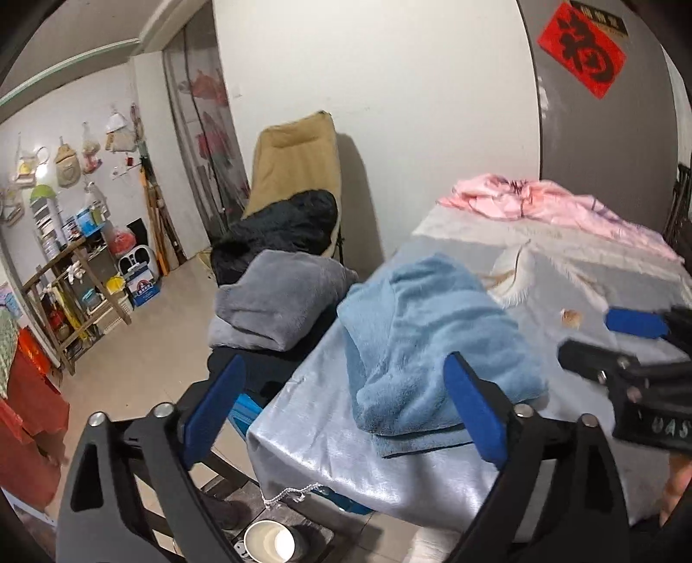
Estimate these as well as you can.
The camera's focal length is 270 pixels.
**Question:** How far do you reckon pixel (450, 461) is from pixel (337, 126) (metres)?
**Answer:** 1.298

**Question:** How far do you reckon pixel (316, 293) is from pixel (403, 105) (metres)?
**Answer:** 0.952

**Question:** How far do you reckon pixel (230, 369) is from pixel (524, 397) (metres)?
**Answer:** 0.249

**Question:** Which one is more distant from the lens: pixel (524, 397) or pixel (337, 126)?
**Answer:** pixel (337, 126)

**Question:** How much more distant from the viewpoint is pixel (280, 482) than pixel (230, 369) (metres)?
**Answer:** 0.184

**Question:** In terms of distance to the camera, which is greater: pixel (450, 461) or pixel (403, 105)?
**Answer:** pixel (403, 105)

